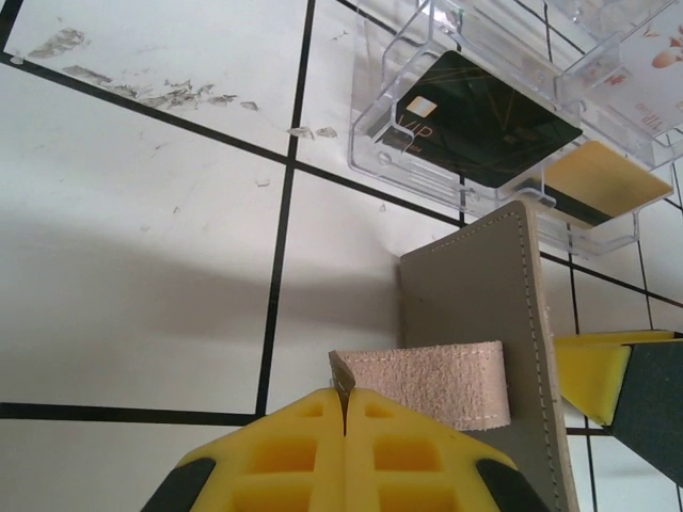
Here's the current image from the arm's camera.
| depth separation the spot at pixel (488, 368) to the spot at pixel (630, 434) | 50 millimeters |
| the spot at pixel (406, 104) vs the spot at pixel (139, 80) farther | the spot at pixel (406, 104) |
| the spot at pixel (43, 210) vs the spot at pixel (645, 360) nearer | the spot at pixel (43, 210) |
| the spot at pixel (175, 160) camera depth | 148 millimeters |
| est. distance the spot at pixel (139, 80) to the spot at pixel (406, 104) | 104 millimeters |
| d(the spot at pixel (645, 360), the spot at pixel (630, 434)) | 30 millimeters |
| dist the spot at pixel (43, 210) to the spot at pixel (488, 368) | 135 millimeters |
